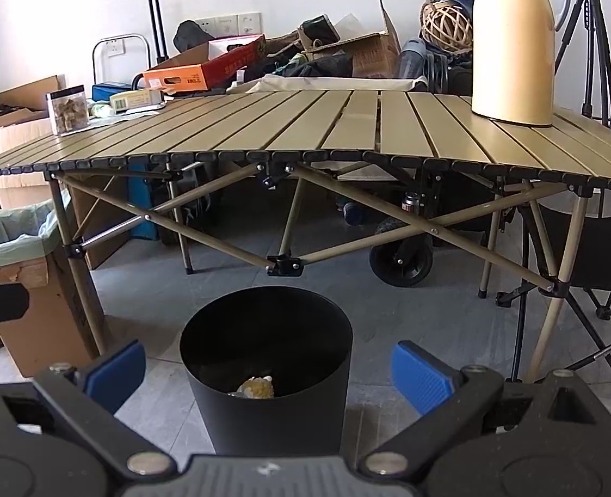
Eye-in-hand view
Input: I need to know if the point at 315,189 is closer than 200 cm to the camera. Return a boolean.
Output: true
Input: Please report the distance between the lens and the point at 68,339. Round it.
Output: 74 cm
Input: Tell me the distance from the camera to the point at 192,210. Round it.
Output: 109 cm
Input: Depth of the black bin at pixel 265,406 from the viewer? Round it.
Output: 40 cm
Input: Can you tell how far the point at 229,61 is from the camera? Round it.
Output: 101 cm
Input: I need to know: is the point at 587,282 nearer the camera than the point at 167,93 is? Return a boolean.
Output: true
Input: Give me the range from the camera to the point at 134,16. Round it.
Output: 134 cm
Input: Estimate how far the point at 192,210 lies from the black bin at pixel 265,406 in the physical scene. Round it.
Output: 79 cm
